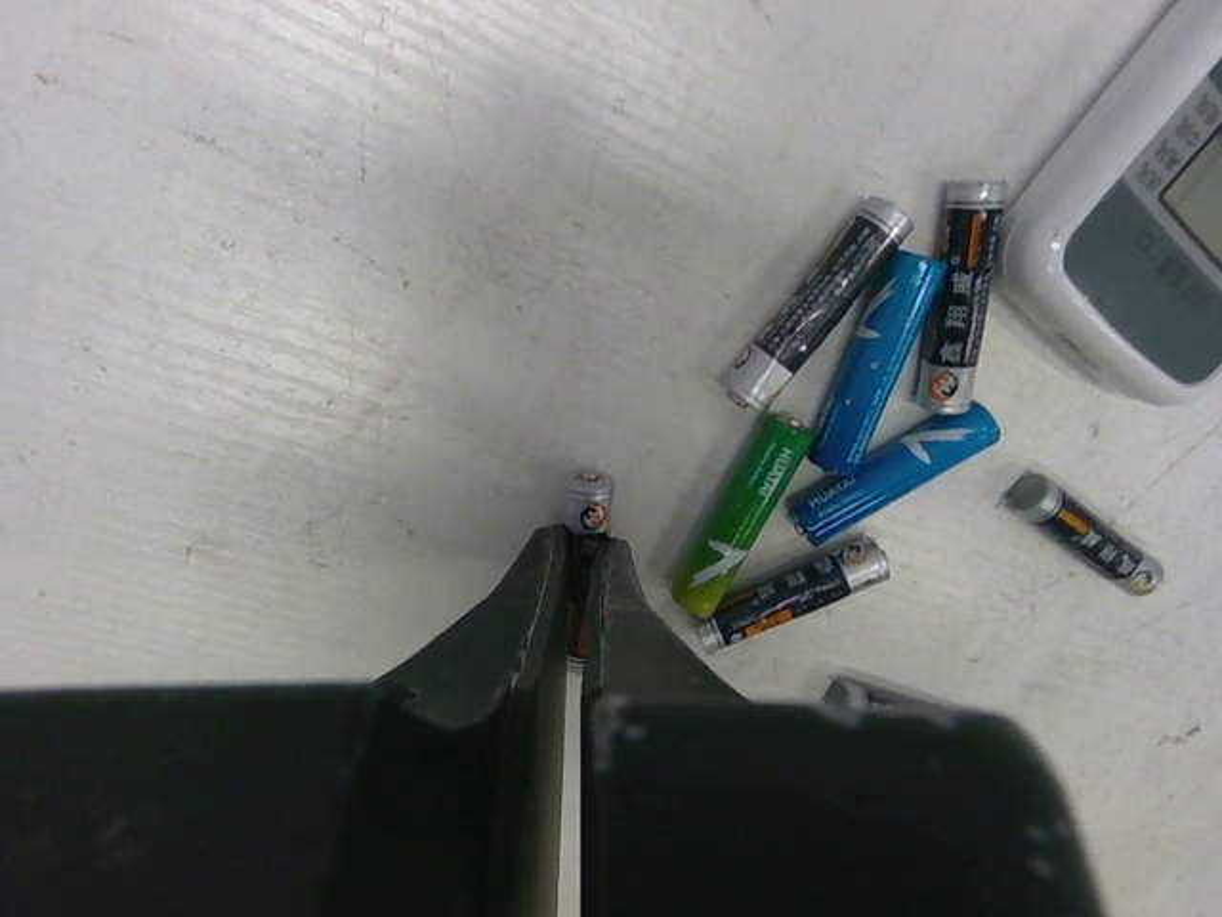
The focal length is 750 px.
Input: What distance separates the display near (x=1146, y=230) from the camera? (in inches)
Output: about 5.0 inches
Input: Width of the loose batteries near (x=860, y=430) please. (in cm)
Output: about 1.1 centimeters
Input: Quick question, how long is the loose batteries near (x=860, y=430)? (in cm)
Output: about 4.3 centimeters
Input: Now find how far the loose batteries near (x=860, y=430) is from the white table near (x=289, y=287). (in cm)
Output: about 10.6 centimeters
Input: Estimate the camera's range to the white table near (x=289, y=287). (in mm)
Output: about 127 millimeters
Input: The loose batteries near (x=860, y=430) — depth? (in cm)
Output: about 14.2 centimeters
